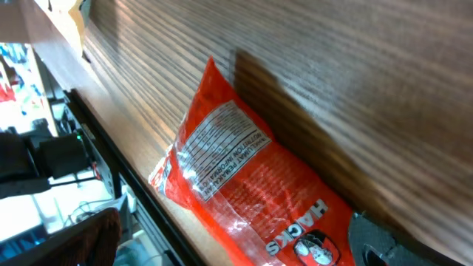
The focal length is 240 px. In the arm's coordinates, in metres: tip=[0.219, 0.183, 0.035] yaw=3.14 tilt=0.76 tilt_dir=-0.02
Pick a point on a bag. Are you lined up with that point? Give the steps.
Bag: pixel (244, 185)
Going straight down, the gripper lands at: (260, 199)
Gap right in the image ≈ -0.010 m
Gap up in the image ≈ 0.003 m
Image right, in the arm's axes = (cos(yaw), sin(yaw)) = (cos(3.14), sin(3.14)) = (-1.000, 0.002)
Image up, in the arm's axes = (-sin(yaw), cos(yaw)) = (-0.002, -1.000)
Move = gap right × image right + gap up × image up = -0.010 × (-1.000, 0.002) + 0.003 × (-0.002, -1.000) = (0.010, -0.003) m
Goal = tip + move = (0.219, 0.183) + (0.010, -0.003) = (0.229, 0.180) m
Length of the move = √(0.010² + (-0.003)²) = 0.010 m
Lined up (within 0.02 m)? 0.010 < 0.02, so yes
